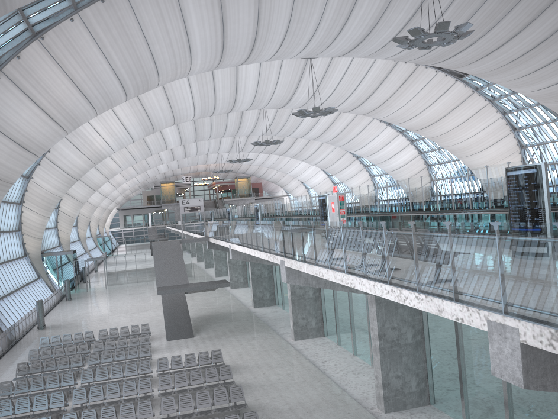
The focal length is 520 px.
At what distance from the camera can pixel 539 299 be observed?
17.6 feet

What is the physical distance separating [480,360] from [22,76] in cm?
2325

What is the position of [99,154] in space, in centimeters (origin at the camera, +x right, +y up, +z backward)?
(-1604, 495, -4703)

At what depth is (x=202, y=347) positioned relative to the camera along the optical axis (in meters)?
25.7

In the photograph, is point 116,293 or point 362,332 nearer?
point 362,332

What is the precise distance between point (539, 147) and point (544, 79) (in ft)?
51.6

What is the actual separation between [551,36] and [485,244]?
33968 mm

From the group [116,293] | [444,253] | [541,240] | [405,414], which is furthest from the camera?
[116,293]

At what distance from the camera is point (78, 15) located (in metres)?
24.2

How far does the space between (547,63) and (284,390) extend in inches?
1203

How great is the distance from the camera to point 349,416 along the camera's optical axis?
15.8 m

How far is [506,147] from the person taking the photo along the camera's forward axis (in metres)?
54.8

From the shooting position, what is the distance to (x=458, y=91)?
50.6 m

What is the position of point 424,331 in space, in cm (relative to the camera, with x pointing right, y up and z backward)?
(454, -381, -1637)

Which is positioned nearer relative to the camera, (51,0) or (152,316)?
(51,0)

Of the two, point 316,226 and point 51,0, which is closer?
point 316,226

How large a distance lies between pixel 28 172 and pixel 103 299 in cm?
1212

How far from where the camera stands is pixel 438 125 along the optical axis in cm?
5518

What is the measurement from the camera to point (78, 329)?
3283cm

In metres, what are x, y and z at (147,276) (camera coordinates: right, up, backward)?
(-13.14, -6.66, -52.63)

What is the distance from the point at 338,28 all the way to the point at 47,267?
35.8 metres

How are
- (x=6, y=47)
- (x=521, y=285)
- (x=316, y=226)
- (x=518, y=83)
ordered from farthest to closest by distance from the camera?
(x=518, y=83) → (x=6, y=47) → (x=316, y=226) → (x=521, y=285)

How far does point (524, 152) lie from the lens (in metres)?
54.8
